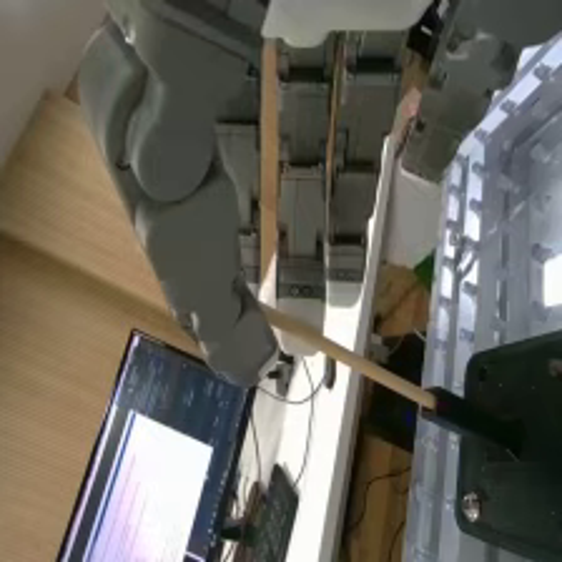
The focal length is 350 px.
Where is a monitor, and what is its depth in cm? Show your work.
Location: (159, 480)
Edges: (96, 445), (232, 488)
Size in the image = sqrt((232 - 96)^2 + (488 - 445)^2) = 143 px
True size: about 32.5 cm
Depth = focal length * true size / size in the image = 350 * 32.5 / 143 = 79.5 cm
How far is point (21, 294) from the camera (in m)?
2.350
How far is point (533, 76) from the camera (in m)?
0.226
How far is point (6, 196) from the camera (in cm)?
226.3
